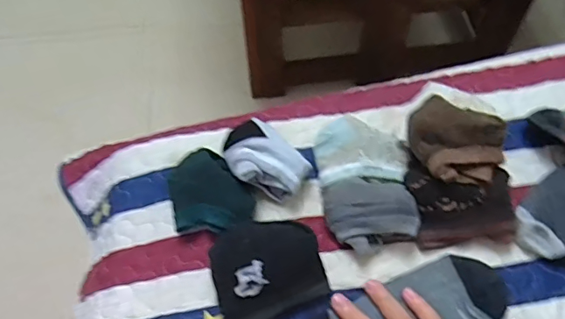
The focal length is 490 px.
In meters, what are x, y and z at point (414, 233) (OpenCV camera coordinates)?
(0.116, 0.065, 0.436)

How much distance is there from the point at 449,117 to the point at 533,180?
5.15 inches

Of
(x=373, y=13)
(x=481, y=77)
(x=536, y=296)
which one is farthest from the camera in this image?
(x=373, y=13)

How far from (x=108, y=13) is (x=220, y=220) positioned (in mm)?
1019

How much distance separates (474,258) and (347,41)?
679 millimetres

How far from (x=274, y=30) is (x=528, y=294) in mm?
653

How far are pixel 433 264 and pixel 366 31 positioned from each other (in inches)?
26.95

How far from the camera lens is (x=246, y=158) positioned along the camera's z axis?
1.505 ft

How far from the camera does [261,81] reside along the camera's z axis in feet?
3.360

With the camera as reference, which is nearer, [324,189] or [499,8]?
[324,189]

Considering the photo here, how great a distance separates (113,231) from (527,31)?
1.130 metres

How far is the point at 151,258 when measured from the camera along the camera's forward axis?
0.474 metres

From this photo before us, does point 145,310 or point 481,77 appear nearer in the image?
point 145,310

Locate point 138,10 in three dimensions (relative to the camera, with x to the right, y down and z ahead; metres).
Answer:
(-0.369, -0.382, 1.269)

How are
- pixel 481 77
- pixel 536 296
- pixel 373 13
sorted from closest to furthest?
pixel 536 296 → pixel 481 77 → pixel 373 13

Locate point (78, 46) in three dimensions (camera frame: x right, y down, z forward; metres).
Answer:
(-0.500, -0.275, 1.212)

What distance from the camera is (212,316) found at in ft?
1.444

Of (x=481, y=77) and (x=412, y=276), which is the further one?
(x=481, y=77)

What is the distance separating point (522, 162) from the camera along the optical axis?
0.496m

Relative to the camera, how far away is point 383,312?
42.9 centimetres

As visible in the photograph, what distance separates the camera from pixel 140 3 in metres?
1.284

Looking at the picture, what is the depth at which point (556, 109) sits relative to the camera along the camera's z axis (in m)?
0.520

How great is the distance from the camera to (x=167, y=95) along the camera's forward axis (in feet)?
3.670
